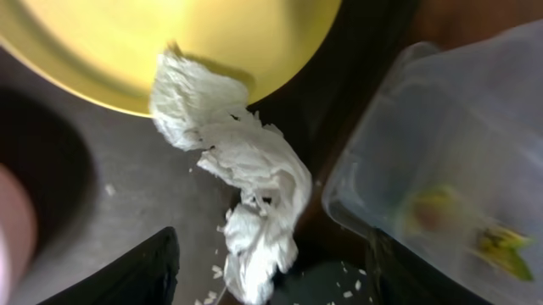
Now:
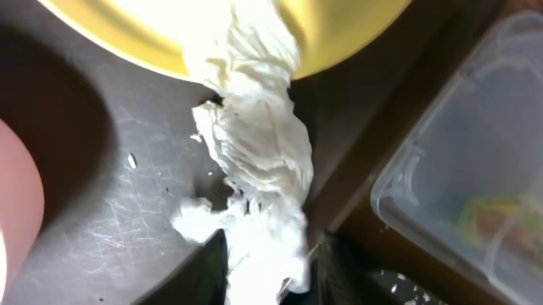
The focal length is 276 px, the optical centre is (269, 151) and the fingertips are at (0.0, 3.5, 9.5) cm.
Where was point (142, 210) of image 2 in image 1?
[122, 232]
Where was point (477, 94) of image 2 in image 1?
[396, 108]
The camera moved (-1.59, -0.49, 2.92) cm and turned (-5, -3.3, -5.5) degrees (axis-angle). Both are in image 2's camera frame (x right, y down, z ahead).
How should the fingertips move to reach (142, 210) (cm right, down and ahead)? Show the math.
In image 1: (122, 232)
Lens distortion: small
Without the rotation = (122, 232) rotated by (5, 3.3, 5.5) degrees = (139, 192)
Disparity in y = 192 - 210 = -18 px
Pixels from centre = 192 - 151 = 41 px
Depth = (focal length × move down - pixels from centre × move ahead) / disparity = (276 × (-0.49) - 41 × 2.92) / (-18) = (-135.24 - 119.72) / (-18) = -254.96 / (-18) = 14.2 cm
Right of the camera = (x - centre x) × depth / focal length = (142 - 269) × 14.2 / 276 = -6.5 cm
Down from the camera = (y - centre y) × depth / focal length = (210 - 151) × 14.2 / 276 = 3.0 cm
Offset = (right, down, depth) - fingertips = (-6.5, 3.0, 14.2) - (0.0, 3.5, 9.5) = (-6.5, -0.5, 4.7) cm
Between the fingers? no
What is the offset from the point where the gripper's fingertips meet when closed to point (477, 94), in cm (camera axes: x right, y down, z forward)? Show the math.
In image 1: (396, 108)
Lens distortion: small
Without the rotation = (396, 108) rotated by (5, 3.3, 5.5) degrees = (423, 95)
Disparity in x = 423 - 477 = -54 px
Pixels from centre = 423 - 269 = 154 px
Depth = (focal length × move right - pixels from centre × move ahead) / disparity = (276 × (-1.59) - 154 × 2.92) / (-54) = (-438.84 - 449.68) / (-54) = -888.52 / (-54) = 16.5 cm
Right of the camera ≈ 12.6 cm
Down from the camera ≈ -3.4 cm
Offset = (right, down, depth) - fingertips = (12.6, -3.4, 16.5) - (0.0, 3.5, 9.5) = (12.6, -6.9, 7.0) cm
Between the fingers? no
